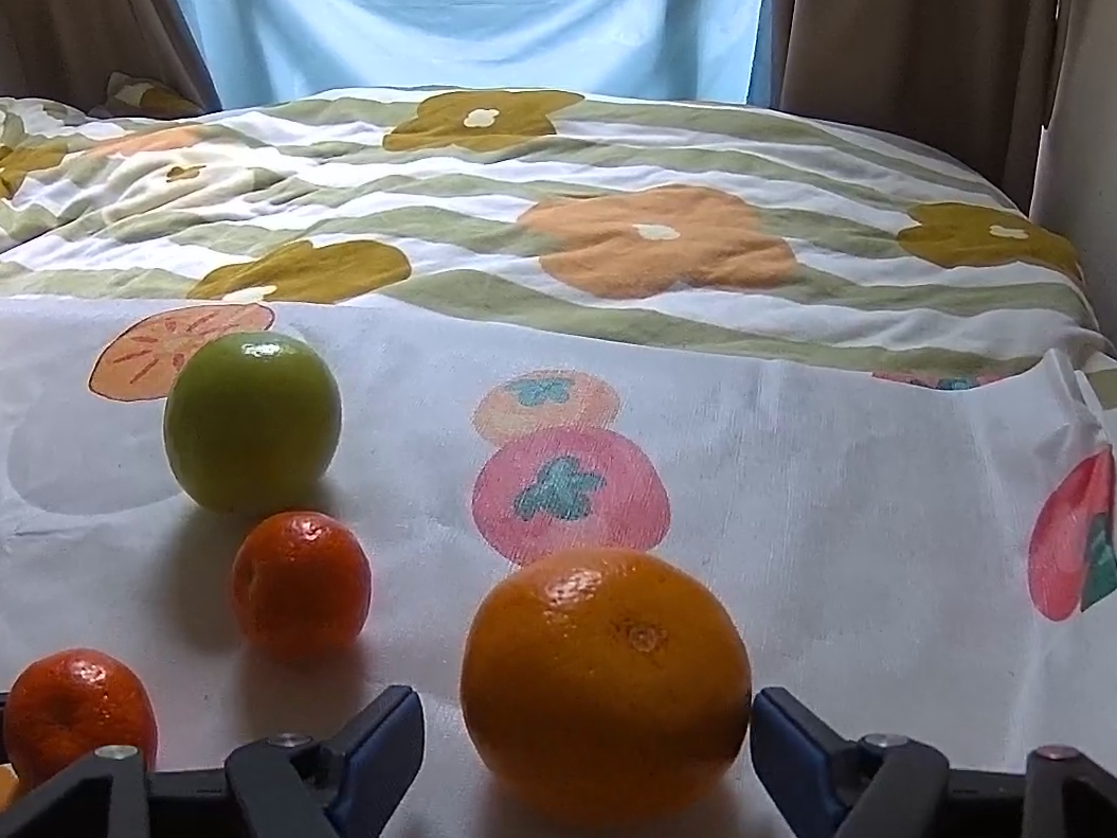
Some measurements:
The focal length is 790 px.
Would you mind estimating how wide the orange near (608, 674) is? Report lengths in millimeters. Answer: Something like 49 mm.
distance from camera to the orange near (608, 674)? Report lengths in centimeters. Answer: Depth: 12.2 cm.
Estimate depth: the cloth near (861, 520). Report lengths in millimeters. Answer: Its depth is about 222 mm.
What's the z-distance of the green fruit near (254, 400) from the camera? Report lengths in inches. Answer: Somewhere near 7.9 in.
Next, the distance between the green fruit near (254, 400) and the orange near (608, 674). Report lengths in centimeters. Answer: About 13.3 cm apart.
